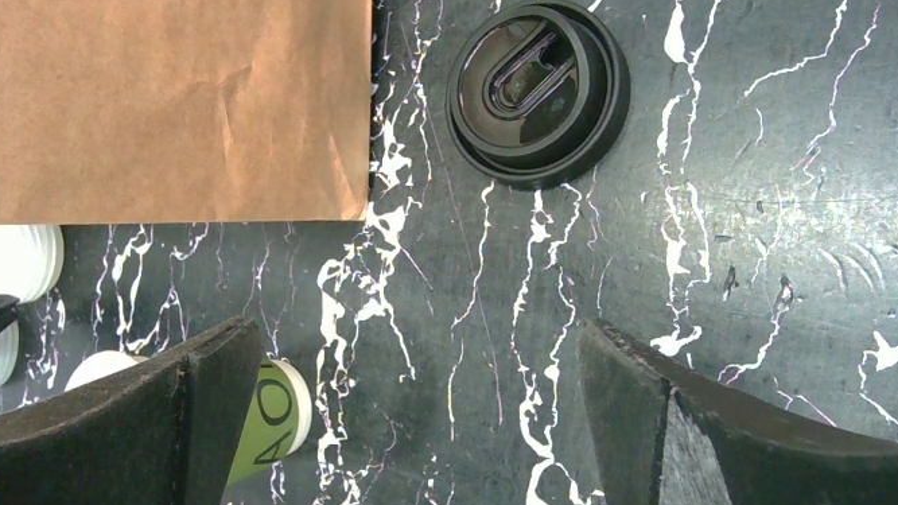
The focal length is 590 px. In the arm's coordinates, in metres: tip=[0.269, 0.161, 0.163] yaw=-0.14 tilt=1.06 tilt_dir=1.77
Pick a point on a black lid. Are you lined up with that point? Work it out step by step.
Black lid: at (541, 78)
Spot straight below the gripper: (587, 322)
Gap right in the image ≈ -0.009 m
Gap up in the image ≈ 0.111 m
Image right, in the arm's axes = (cos(yaw), sin(yaw)) = (cos(-0.14), sin(-0.14)) = (0.990, -0.140)
Image up, in the arm's axes = (-sin(yaw), cos(yaw)) = (0.140, 0.990)
Move = gap right × image right + gap up × image up = -0.009 × (0.990, -0.140) + 0.111 × (0.140, 0.990) = (0.007, 0.111) m
Target = tip + move = (0.269, 0.161) + (0.007, 0.111) = (0.276, 0.272) m
Length of the move = √(0.007² + 0.111²) = 0.111 m
Lined up (within 0.02 m)? 0.111 ≥ 0.02, so no
